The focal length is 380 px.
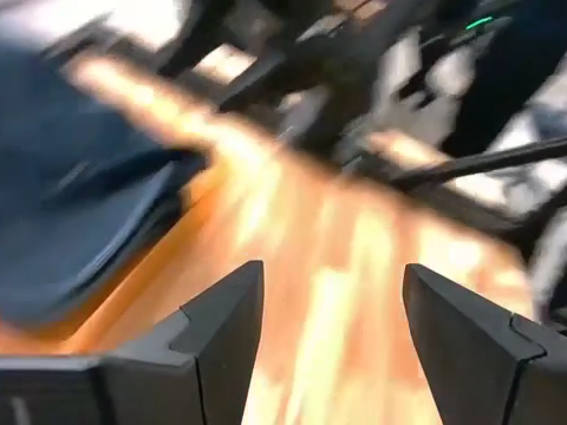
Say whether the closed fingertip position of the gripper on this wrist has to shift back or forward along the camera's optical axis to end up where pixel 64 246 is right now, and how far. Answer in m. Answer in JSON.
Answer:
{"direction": "forward", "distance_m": 0.168}

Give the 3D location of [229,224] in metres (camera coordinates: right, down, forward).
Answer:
(-0.059, 0.014, 0.430)

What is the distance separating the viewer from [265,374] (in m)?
0.328

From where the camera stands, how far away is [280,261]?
41.9cm

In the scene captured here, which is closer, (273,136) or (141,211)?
(141,211)

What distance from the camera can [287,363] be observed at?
342 mm

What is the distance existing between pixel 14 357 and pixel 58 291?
0.257 metres

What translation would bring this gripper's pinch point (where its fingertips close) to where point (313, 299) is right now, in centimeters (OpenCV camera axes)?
(1.5, 7.1, 29.2)

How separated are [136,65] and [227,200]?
0.265 metres

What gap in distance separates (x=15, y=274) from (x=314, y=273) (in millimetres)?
269

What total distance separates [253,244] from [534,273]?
439mm

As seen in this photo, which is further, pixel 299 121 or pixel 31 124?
pixel 299 121

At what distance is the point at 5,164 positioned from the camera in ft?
0.944

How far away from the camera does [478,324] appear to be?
68 mm

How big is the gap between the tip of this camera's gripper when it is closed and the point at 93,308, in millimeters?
241

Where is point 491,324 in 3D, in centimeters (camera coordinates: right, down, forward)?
(3.9, 2.1, 6.8)

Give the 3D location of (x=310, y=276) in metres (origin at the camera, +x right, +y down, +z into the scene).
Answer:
(0.030, 0.071, 0.419)

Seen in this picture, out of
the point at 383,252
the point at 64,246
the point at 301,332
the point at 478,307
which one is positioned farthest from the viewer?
the point at 383,252

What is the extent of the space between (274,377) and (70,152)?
0.838 ft

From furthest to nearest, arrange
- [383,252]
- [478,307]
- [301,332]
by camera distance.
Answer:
1. [383,252]
2. [301,332]
3. [478,307]

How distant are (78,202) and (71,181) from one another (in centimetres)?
1.8

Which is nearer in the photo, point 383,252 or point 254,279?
point 254,279

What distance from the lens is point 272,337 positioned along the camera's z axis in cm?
35.5

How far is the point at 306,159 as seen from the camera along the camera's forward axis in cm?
56.7

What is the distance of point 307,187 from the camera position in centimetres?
52.4

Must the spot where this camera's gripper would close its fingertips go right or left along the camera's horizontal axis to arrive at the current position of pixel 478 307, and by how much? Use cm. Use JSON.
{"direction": "right", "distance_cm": 2.3}

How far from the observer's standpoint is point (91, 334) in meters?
0.299
